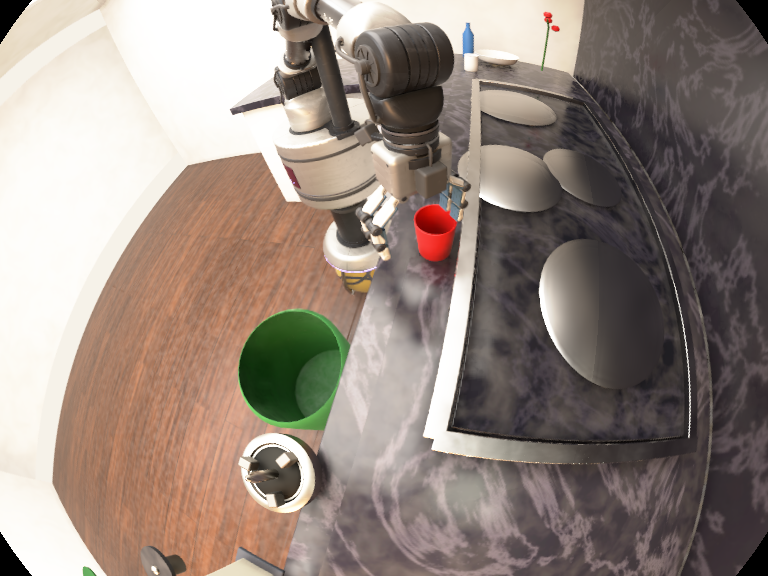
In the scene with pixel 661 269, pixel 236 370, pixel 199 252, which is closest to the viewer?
pixel 661 269

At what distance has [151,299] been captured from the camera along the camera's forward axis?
1780 mm

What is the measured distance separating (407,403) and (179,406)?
5.676 feet

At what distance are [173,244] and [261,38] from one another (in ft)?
6.64

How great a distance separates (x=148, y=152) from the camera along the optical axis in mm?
2856

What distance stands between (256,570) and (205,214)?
2738mm

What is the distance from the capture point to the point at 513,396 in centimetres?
33.8

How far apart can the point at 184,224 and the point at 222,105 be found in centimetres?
130.4

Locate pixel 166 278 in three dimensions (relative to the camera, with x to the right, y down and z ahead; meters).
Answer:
(-1.895, -0.083, 1.865)

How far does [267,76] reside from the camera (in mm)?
1748

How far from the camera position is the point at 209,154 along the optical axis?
2.72m

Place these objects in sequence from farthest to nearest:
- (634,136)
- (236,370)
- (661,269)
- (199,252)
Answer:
1. (199,252)
2. (236,370)
3. (634,136)
4. (661,269)

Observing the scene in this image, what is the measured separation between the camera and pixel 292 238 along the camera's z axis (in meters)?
1.82

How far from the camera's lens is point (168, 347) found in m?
1.52

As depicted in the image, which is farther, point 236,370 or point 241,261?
point 241,261

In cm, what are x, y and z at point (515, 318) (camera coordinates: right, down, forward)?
(20.6, 4.8, 39.4)

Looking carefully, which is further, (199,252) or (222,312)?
(199,252)

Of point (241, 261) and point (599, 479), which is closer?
point (599, 479)

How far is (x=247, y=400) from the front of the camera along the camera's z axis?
81.3cm

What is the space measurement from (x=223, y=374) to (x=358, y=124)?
1.49 m

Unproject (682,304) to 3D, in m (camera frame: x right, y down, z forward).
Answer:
(0.614, 0.034, 0.321)

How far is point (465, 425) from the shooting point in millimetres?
330

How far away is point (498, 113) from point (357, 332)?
0.80 metres
